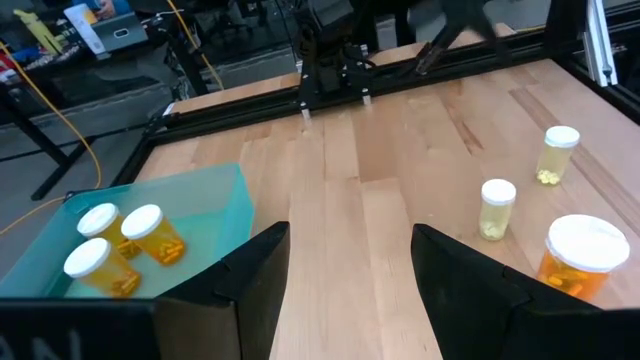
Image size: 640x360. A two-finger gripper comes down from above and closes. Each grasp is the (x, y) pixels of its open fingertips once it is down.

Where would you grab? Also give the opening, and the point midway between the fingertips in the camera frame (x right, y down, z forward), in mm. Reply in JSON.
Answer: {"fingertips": [[467, 207], [524, 217]], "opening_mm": 49, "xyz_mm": [160, 27, 300]}

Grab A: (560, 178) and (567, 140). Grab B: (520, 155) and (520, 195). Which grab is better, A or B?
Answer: A

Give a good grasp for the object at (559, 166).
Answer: [[528, 152], [584, 162]]

